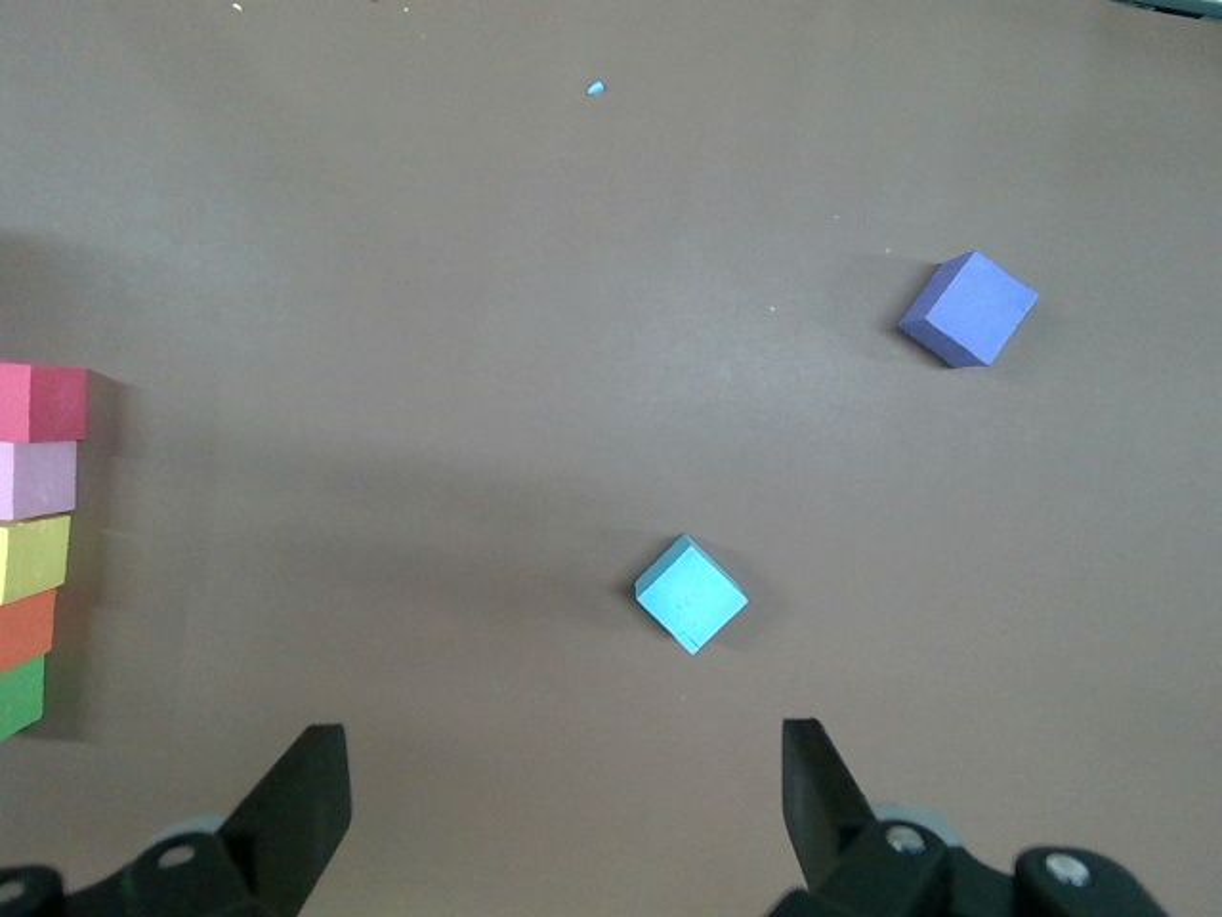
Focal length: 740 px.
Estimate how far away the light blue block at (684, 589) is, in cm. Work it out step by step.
Real size ≈ 6.7 cm
Endpoints: (657, 562), (720, 625)
Apparent size = √((720 − 657)² + (625 − 562)²) = 89 px
Depth = focal length × real size / apparent size = 740 × 6.7 / 89 = 55.7 cm
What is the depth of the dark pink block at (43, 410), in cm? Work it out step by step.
Real size ≈ 5.7 cm
Endpoints: (43, 365), (43, 440)
Apparent size = 440 − 365 = 75 px
Depth = focal length × real size / apparent size = 740 × 5.7 / 75 = 56.2 cm
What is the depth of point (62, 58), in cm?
58.2
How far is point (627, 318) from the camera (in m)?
0.595
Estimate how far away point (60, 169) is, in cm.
58.9
